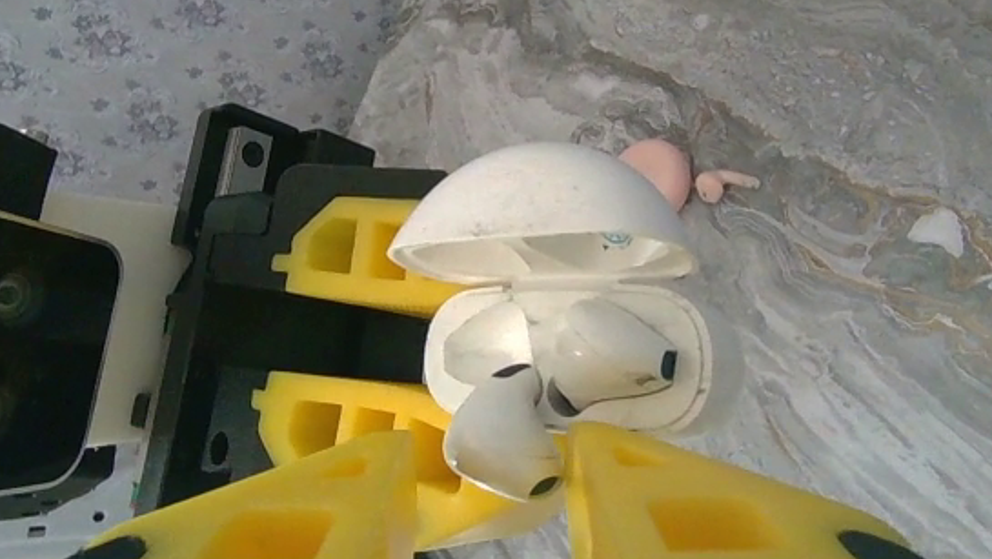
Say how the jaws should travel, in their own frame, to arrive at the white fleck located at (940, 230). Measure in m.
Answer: 0.189 m right, 0.068 m down, 0.187 m forward
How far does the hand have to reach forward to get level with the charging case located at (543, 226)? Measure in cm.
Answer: 1.0 cm
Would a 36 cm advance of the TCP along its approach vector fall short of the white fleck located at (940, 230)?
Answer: No
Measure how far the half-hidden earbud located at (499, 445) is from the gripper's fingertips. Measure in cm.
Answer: 0.3 cm
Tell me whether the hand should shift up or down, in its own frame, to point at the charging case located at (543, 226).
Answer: Up
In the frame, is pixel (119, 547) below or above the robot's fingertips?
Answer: Below
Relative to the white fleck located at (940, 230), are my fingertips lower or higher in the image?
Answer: Lower
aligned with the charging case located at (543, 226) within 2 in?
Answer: Yes
